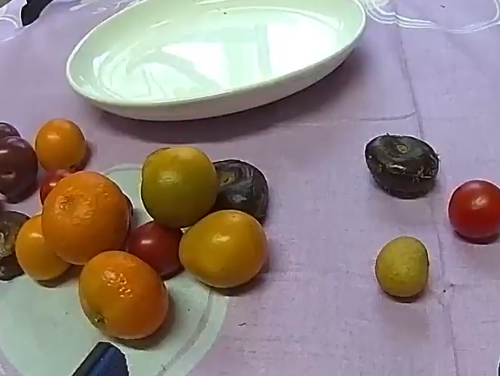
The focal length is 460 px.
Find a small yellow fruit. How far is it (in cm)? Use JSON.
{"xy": [402, 267], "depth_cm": 20.0}
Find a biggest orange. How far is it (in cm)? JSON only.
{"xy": [85, 216], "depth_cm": 19.2}
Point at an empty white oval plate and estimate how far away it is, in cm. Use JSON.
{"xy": [329, 64], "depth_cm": 30.5}
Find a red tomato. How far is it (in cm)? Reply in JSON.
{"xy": [477, 210], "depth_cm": 21.8}
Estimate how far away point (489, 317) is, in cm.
19.7
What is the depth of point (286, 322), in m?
0.206
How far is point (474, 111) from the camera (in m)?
0.302
